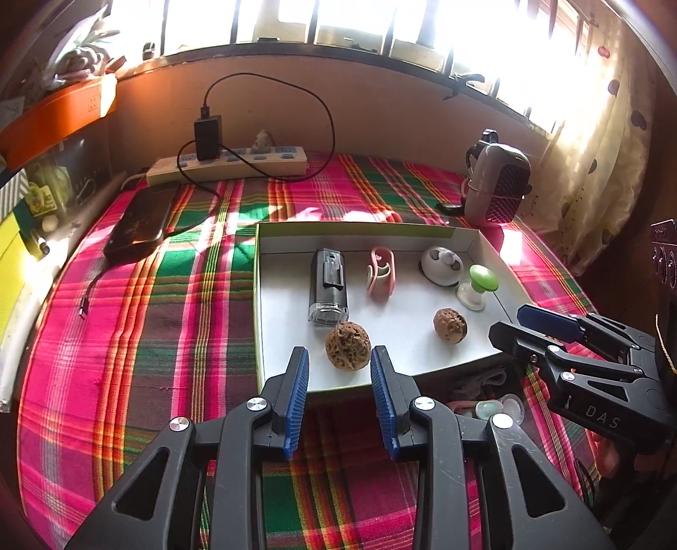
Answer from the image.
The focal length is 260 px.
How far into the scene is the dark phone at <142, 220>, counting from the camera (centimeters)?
23.1 centimetres

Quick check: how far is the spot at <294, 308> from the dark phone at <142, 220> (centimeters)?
21.6 centimetres

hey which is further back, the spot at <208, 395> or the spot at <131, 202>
the spot at <131, 202>

